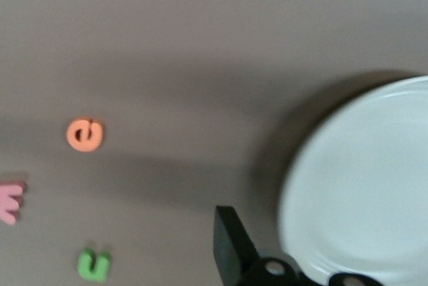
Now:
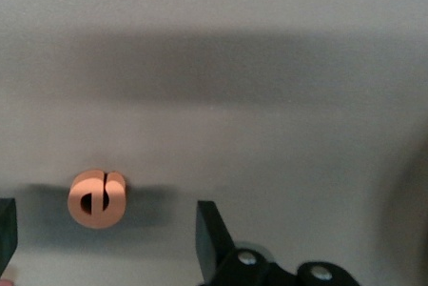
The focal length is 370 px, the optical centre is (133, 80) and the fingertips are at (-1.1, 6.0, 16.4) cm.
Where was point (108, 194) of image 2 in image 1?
[91, 130]
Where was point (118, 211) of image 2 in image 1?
[96, 141]
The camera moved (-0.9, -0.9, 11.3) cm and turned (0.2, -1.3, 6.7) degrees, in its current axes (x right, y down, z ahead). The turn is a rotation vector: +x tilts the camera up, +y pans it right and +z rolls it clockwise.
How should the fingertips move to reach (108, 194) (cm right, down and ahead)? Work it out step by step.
Same point in image 1: (91, 130)
Lens distortion: small
Without the rotation = (91, 130) rotated by (-0.2, 1.3, -6.7) degrees = (106, 135)
Shift in y = 135 - 194 = -59 px
Pixels from centre = 135 - 80 = 55 px
Depth = (focal length × move down - pixels from centre × move ahead) / shift = (370 × (-0.9) - 55 × 11.3) / (-59) = (-333 - 621.5) / (-59) = -954.5 / (-59) = 16.2 cm
Right of the camera = (x - centre x) × depth / focal length = (108 - 133) × 16.2 / 370 = -1.1 cm
Down from the camera = (y - centre y) × depth / focal length = (194 - 80) × 16.2 / 370 = 5.0 cm
Offset = (right, down, depth) - fingertips = (-1.1, 5.0, 16.2) - (-1.1, 6.0, 16.4) = (0.0, -1.0, -0.2) cm
Is that point where the fingertips would close? yes
